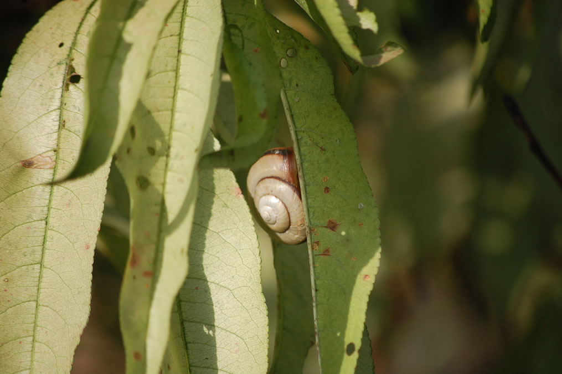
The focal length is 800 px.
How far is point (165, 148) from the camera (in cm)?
12.2
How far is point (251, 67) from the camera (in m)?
0.123
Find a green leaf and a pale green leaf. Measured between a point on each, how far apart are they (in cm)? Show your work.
Green leaf: at (330, 200), depth: about 13.4 cm
Pale green leaf: at (223, 283), depth: about 14.0 cm
Difference in the image plane: about 2.3 cm
Depth difference = 14.0 - 13.4 = 0.6 cm
Distance = sqrt(difference in the image plane^2 + depth difference^2) = sqrt(2.3^2 + 0.6^2) = 2.4 cm
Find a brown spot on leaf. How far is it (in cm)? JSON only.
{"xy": [39, 162], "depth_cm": 13.7}
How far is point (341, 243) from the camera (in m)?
0.132
